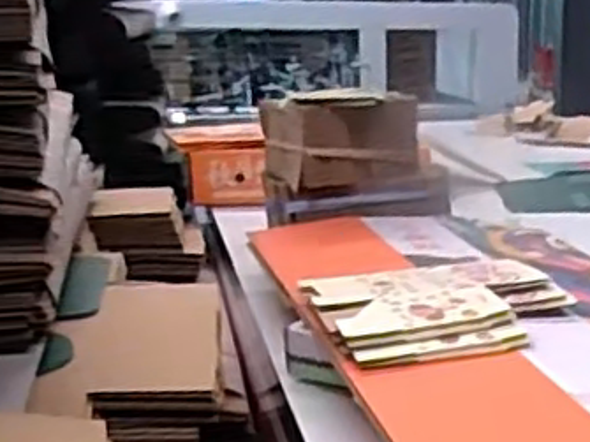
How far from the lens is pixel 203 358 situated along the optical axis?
4.208ft

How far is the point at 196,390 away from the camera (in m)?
1.229

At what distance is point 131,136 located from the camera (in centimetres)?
252.6

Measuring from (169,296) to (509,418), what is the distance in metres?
0.753

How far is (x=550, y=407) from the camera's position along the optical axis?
0.784 m

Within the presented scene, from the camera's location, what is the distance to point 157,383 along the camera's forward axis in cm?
122.1

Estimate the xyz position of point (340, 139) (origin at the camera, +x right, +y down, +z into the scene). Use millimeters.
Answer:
(66, -109, 1434)

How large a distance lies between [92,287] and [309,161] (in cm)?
34.4

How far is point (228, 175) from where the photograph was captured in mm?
2054

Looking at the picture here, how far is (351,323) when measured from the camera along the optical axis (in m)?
0.944

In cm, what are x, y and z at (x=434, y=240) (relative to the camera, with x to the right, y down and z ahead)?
(18.2, 2.6, 133.0)

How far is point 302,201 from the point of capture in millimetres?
1474

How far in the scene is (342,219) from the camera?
140.3 cm

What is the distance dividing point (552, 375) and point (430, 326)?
4.98 inches

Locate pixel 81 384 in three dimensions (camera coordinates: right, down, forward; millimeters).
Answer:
(-240, 189, 1201)
